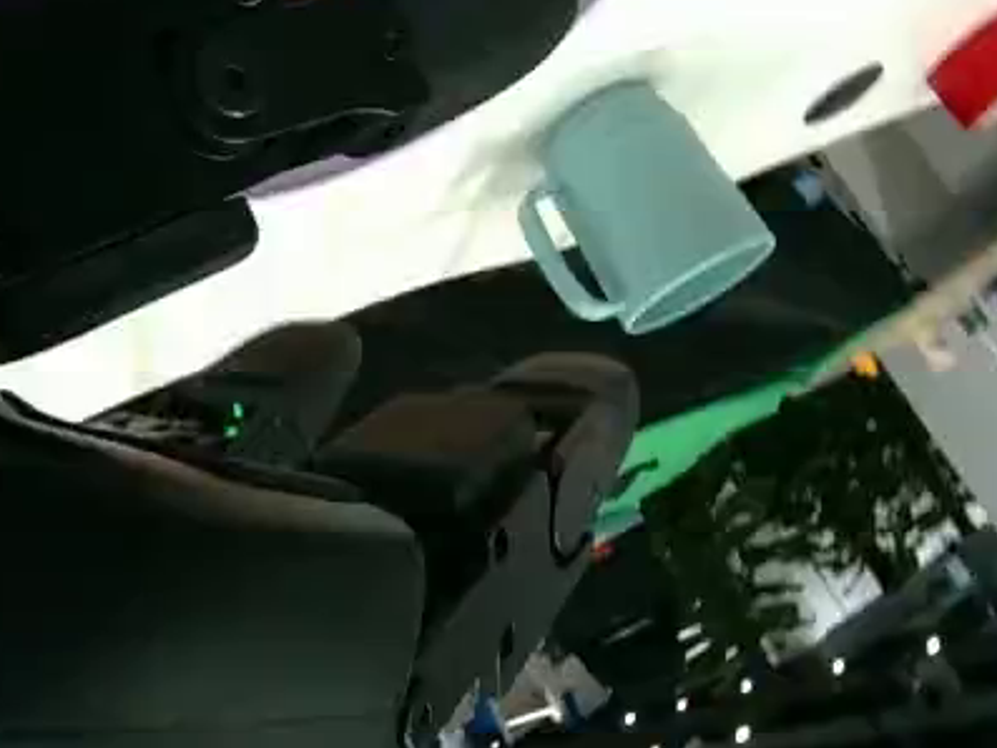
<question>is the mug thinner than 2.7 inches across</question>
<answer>no</answer>
